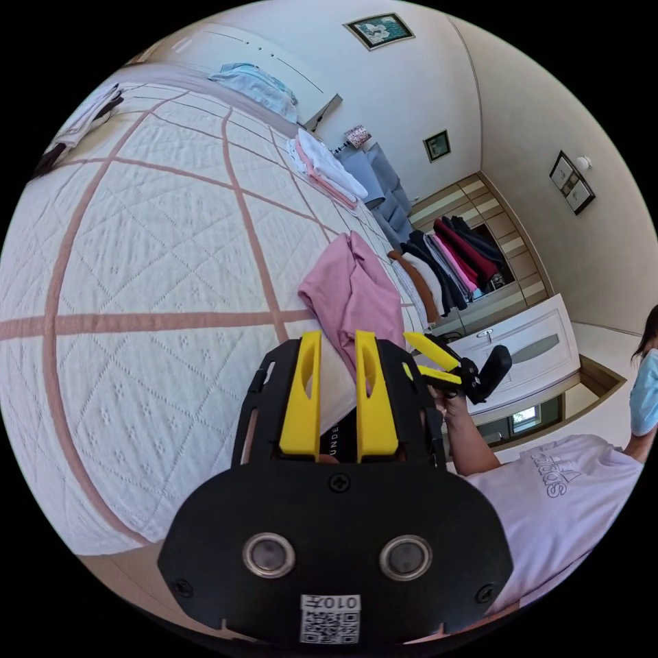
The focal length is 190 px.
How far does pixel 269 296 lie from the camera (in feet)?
0.604

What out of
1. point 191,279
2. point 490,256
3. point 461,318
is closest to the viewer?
point 191,279

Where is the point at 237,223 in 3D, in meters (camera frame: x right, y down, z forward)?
(-0.105, -0.126, 0.180)

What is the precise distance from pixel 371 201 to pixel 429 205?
8.271 ft

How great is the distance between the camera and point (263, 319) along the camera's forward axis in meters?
0.170

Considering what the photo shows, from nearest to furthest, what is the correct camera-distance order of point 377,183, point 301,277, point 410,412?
point 410,412, point 301,277, point 377,183

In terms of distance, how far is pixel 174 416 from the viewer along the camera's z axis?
86 mm

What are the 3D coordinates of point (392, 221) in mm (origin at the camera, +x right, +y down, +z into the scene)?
(1067, -1978, 2908)

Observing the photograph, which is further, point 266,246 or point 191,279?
point 266,246

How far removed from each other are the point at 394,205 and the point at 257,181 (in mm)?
3260

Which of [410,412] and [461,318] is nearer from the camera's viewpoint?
[410,412]

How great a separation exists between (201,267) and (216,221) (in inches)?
2.68

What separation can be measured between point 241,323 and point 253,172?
1.007 feet

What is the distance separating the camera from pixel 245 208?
20.0 centimetres

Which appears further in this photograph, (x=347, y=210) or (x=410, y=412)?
(x=347, y=210)

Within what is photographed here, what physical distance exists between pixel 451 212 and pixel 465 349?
114.63 inches

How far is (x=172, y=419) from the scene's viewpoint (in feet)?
0.276

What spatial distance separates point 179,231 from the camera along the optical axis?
0.122 metres

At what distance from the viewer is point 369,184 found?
167.7cm

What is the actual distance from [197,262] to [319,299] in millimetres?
142

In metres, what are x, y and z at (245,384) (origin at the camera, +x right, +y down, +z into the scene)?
(-0.065, 0.037, 0.135)

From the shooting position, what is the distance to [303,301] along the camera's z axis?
0.224 metres

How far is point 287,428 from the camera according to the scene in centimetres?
6.8
